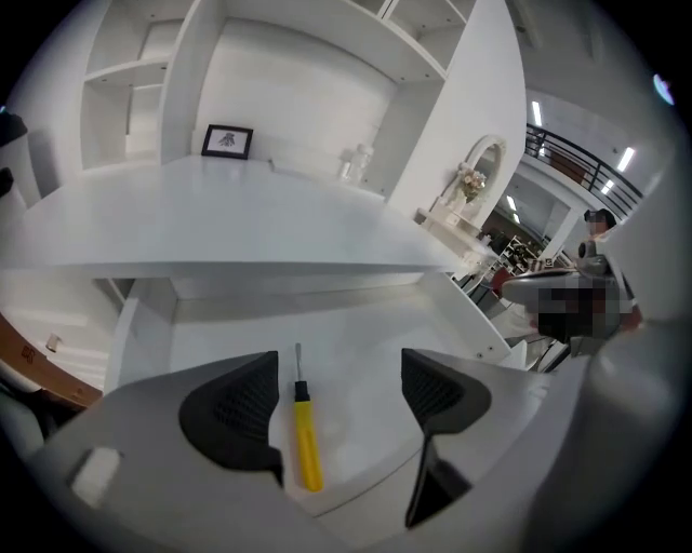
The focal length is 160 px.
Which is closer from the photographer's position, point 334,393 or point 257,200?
point 334,393

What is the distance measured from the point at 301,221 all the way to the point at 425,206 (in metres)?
1.116

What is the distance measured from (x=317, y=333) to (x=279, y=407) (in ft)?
0.375

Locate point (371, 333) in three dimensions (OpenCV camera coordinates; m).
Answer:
(0.049, 0.103, 0.272)

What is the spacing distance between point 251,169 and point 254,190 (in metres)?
0.197

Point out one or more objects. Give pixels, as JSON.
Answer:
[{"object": "yellow-handled screwdriver", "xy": [306, 433]}]

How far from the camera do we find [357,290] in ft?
1.130

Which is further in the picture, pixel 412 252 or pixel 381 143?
pixel 381 143

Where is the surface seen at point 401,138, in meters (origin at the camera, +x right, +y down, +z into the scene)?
(0.213, -0.493, 0.474)

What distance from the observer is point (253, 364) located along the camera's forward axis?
0.063 meters

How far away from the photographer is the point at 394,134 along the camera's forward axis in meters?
0.499

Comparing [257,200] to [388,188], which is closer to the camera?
[257,200]

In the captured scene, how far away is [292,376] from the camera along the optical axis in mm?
180

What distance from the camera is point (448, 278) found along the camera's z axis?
0.369 metres

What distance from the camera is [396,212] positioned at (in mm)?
484

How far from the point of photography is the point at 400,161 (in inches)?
19.47

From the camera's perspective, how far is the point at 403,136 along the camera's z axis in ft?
1.526

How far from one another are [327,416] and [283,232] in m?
0.215
